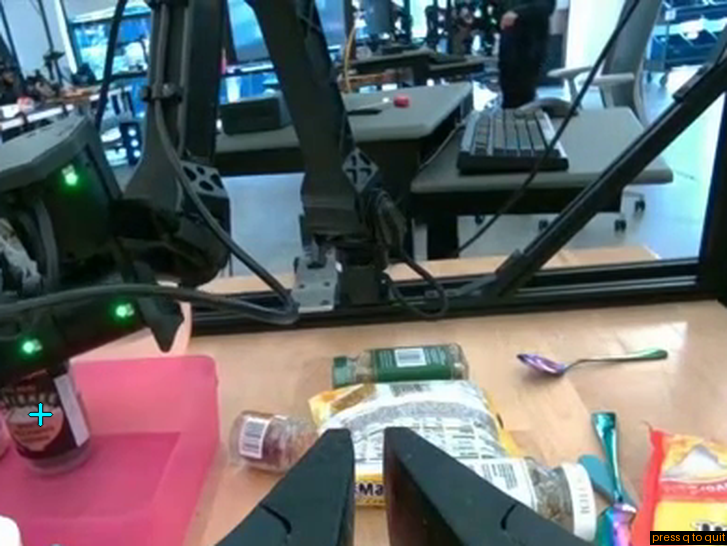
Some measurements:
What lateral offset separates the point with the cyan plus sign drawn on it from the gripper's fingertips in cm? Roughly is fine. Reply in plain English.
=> The sideways correction needed to align the end effector with the point with the cyan plus sign drawn on it is 21 centimetres left.
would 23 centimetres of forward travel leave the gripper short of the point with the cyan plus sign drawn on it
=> Yep.
